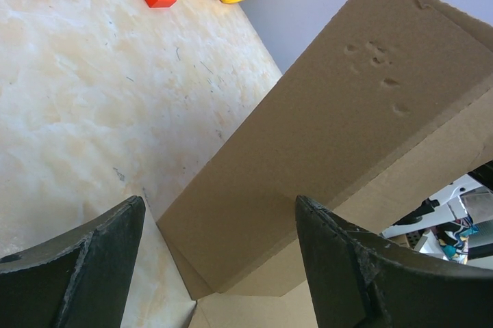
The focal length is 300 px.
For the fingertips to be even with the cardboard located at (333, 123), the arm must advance 2 centimetres.
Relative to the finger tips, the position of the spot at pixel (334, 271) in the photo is lower.
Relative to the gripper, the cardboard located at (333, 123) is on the right.
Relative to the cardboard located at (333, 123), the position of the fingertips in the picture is lower.
